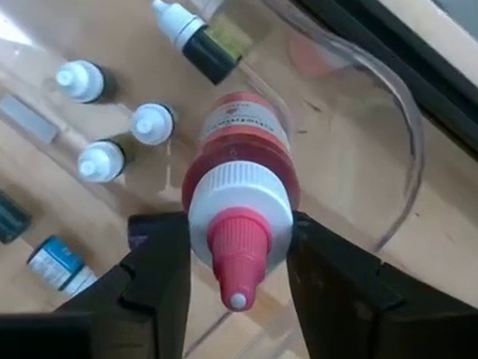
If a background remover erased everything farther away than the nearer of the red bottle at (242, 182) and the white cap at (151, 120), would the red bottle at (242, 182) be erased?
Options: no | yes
no

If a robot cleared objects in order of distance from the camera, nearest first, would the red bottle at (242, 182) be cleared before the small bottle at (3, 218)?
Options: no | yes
yes

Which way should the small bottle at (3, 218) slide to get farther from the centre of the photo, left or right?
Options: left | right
left

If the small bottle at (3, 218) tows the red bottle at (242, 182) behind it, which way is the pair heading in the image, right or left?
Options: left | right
left

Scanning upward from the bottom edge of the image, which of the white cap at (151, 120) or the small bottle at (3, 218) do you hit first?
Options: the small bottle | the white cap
the small bottle

